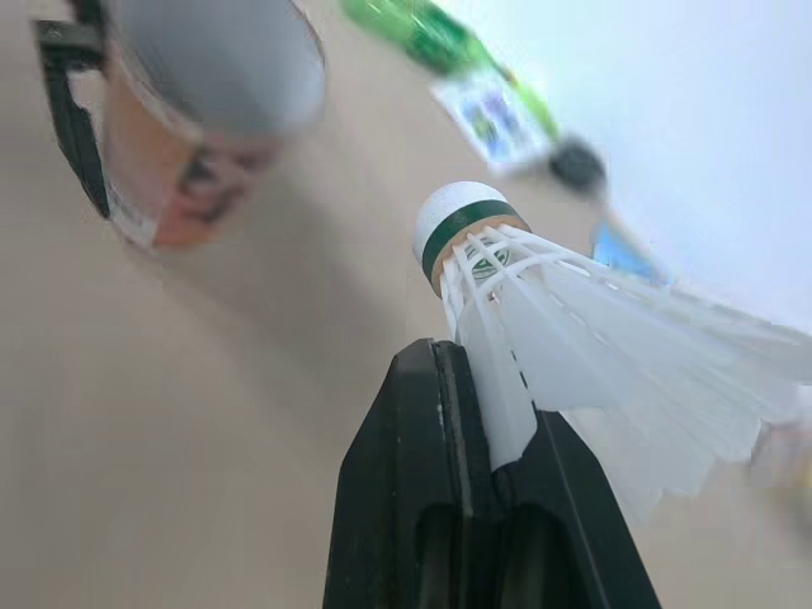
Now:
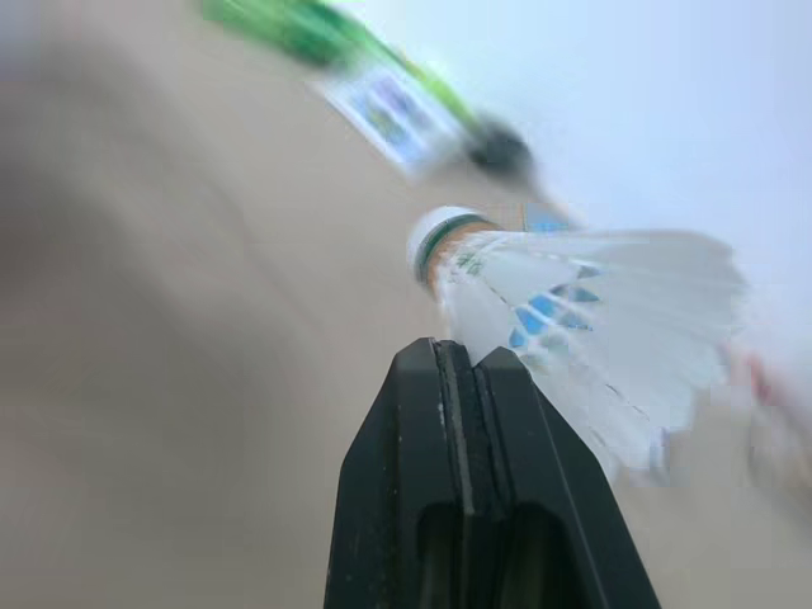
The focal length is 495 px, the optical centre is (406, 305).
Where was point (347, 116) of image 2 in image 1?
[454, 118]
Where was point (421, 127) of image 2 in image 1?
[516, 137]
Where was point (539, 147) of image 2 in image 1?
[615, 170]
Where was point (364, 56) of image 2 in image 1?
[478, 69]
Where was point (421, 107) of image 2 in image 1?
[519, 120]
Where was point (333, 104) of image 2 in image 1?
[444, 106]
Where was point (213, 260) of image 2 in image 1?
[358, 221]
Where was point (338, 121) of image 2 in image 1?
[447, 121]
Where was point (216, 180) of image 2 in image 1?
[358, 159]
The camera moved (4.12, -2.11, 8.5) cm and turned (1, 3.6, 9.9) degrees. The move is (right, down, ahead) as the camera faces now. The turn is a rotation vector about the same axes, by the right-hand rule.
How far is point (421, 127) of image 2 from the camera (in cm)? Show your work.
Match in image 1: (516, 137)
Lens distortion: small
Without the rotation = (516, 137) rotated by (-1, -3.6, -9.9) degrees = (454, 135)
Shift in x = 454 - 421 = 33 px
Pixels from centre = 454 - 406 = 48 px
Depth = (focal length * move right - pixels from centre * move ahead) / shift = (495 * 4.12 - 48 * 8.5) / 33 = (2039.4 - 408) / 33 = 1631.4 / 33 = 49.4 cm
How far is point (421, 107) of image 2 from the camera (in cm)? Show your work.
Match in image 1: (519, 120)
Lens distortion: small
Without the rotation = (519, 120) rotated by (-1, -3.6, -9.9) degrees = (454, 118)
Shift in x = 454 - 421 = 33 px
Pixels from centre = 454 - 406 = 48 px
Depth = (focal length * move right - pixels from centre * move ahead) / shift = (495 * 4.12 - 48 * 8.5) / 33 = (2039.4 - 408) / 33 = 1631.4 / 33 = 49.4 cm
